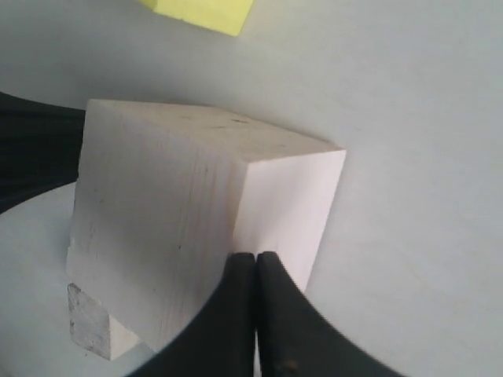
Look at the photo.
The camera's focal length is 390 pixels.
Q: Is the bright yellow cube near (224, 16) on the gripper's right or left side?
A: left
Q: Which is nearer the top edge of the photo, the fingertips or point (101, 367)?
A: the fingertips
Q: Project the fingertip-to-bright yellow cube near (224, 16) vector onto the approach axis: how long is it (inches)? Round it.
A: 4
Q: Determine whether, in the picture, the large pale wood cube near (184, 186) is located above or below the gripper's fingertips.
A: above
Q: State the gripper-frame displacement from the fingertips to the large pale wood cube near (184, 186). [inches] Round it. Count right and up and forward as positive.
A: -1, 1, 1
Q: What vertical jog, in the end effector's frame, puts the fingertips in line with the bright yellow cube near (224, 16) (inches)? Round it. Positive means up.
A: 3
